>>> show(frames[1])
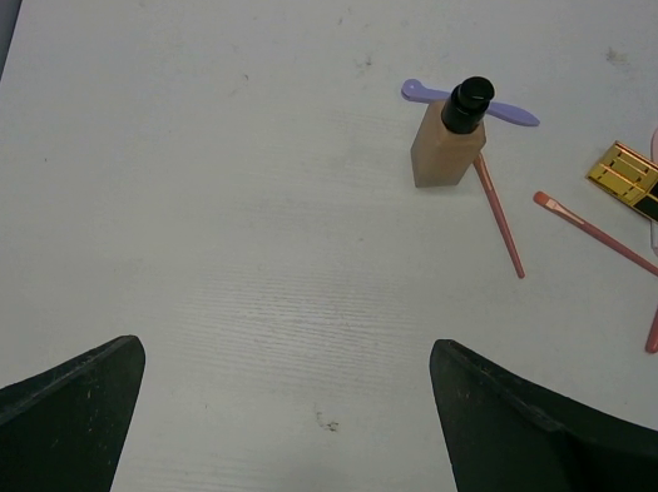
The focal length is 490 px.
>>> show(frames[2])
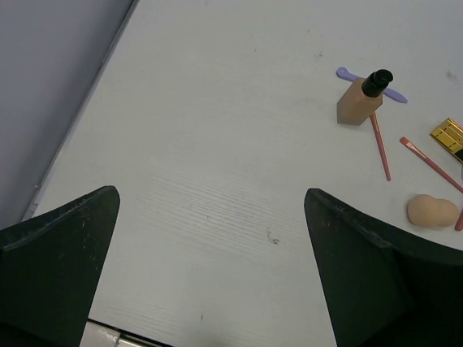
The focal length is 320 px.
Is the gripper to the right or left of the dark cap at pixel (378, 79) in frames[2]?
left
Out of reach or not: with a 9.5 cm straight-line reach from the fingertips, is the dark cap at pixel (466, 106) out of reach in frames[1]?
yep
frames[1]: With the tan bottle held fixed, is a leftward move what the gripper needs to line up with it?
nope
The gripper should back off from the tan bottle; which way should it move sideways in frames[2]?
left
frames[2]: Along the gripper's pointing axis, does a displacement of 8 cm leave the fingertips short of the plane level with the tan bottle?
yep
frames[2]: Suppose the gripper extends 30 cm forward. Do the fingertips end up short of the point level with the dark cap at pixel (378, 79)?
nope
